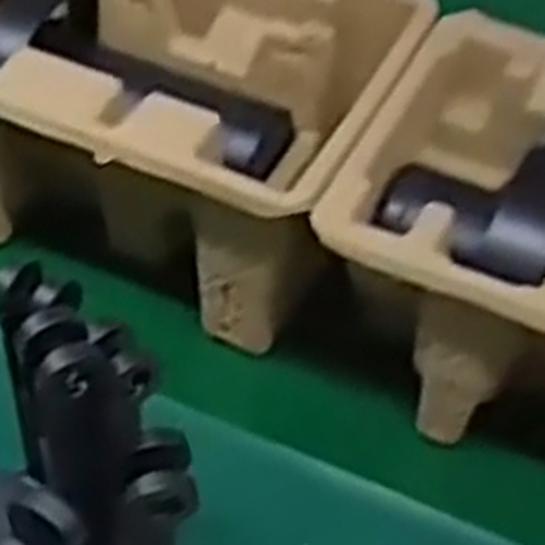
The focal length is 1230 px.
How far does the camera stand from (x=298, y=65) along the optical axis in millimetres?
524

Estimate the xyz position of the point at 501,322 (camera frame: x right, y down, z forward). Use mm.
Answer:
(82, 18, 453)

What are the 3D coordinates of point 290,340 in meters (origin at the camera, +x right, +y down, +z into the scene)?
(0.008, 0.030, 0.537)

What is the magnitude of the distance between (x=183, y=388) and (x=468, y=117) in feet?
0.561

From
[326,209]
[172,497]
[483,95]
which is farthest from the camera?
[483,95]

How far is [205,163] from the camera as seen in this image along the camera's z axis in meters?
0.467

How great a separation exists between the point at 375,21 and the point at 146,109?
0.395 ft

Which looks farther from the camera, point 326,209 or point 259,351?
point 259,351

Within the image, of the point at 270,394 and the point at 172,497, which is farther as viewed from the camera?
the point at 270,394

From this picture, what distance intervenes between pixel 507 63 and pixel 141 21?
15.7 centimetres

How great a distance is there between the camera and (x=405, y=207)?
494mm

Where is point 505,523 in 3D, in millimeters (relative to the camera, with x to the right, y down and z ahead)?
(96, 104, 513)

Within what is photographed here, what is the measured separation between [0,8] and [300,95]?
5.27 inches

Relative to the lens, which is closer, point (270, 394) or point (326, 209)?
point (326, 209)

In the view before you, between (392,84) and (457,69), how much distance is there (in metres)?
0.040

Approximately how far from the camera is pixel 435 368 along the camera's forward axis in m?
0.484

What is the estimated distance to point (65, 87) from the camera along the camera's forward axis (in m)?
0.491

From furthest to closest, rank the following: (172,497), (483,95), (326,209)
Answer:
(483,95) > (326,209) > (172,497)

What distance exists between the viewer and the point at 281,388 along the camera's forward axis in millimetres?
538

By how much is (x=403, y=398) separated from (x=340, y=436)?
0.031 meters

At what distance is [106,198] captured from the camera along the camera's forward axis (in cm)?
56.6

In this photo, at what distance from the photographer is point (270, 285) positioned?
19.67 inches

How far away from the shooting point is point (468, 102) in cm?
53.1
